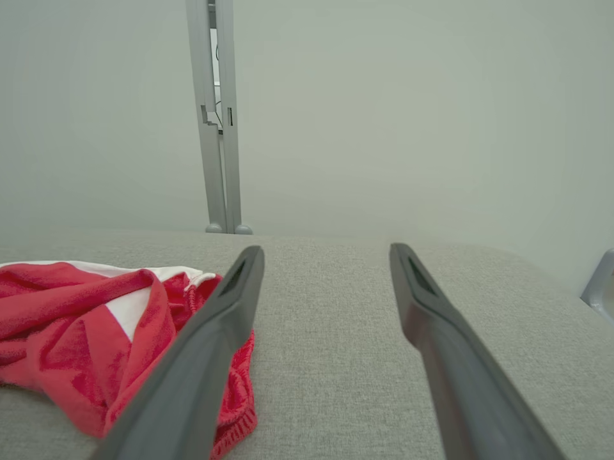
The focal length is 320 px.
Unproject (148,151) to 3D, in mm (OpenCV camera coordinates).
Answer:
(-336, -166, 676)

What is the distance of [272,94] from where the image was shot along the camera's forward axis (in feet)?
2.039

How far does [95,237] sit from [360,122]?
1.642ft

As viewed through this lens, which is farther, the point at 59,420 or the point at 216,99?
the point at 216,99

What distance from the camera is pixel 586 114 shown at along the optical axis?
2.011ft

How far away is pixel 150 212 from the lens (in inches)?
29.06

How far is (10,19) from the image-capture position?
56.4 cm

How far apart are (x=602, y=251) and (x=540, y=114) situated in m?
0.422

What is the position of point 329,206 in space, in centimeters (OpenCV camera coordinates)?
(5.2, -5.5, 72.4)

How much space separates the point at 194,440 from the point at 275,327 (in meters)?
0.225

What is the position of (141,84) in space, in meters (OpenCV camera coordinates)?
(-0.322, -0.283, 0.616)

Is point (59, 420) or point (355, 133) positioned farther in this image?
point (355, 133)

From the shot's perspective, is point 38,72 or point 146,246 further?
point 38,72

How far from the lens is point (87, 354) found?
0.638 ft

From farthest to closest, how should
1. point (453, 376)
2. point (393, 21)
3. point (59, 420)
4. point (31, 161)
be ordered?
point (31, 161)
point (393, 21)
point (59, 420)
point (453, 376)

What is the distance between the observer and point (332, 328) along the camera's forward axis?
0.284 meters

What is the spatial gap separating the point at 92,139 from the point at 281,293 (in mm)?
603

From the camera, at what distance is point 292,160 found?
0.679 meters

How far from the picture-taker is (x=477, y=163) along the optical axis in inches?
26.37

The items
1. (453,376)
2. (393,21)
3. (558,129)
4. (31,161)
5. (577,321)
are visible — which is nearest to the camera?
(453,376)

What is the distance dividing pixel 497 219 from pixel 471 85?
1.031 feet

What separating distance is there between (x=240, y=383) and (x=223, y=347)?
13.9cm

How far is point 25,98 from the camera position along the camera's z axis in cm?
63.0
